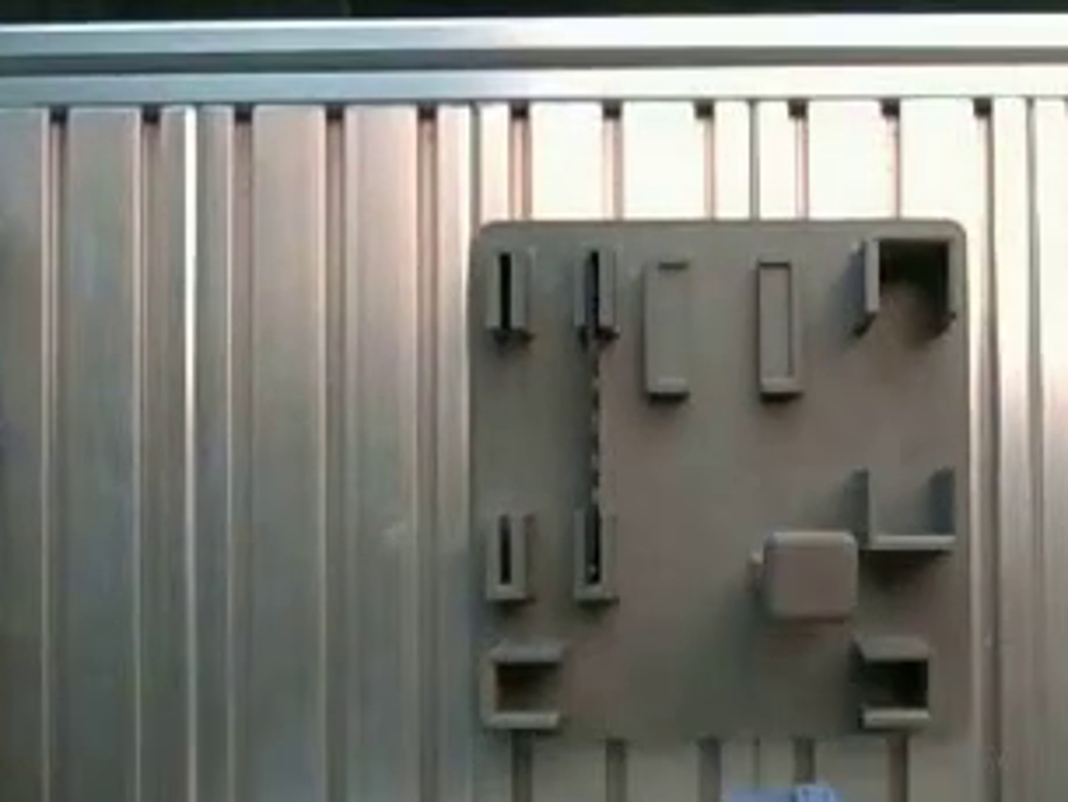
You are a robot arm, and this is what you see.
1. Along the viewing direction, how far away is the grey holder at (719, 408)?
0.579 meters
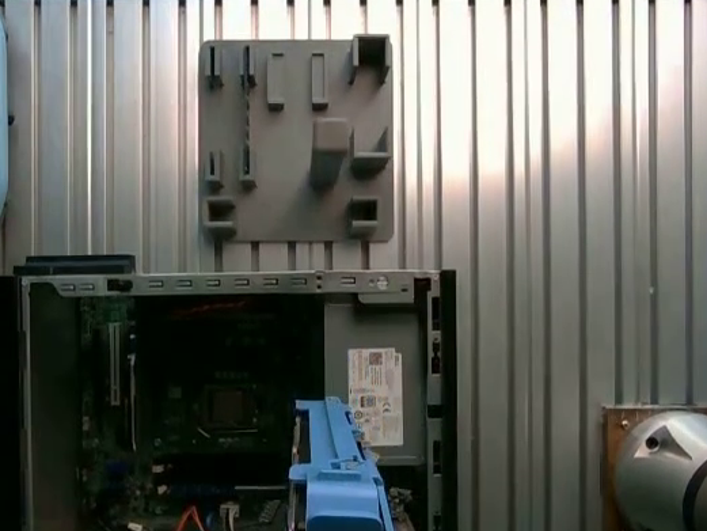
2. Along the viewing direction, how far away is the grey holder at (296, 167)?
0.575 meters
